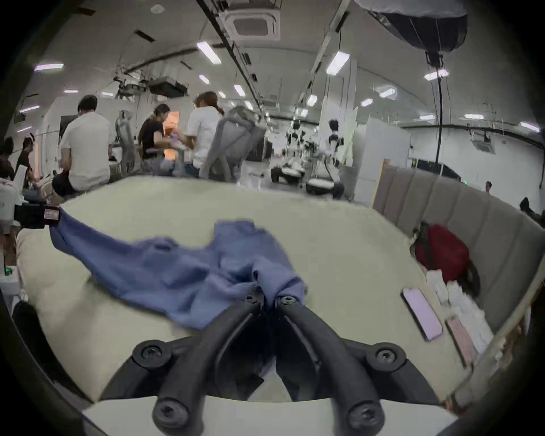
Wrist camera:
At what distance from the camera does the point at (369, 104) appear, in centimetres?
479.0
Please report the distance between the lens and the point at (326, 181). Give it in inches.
110.7
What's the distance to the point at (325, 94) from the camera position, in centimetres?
450.2
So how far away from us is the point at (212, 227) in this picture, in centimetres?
48.5
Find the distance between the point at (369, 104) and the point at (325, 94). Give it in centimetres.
213.0
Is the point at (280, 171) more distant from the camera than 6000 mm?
no
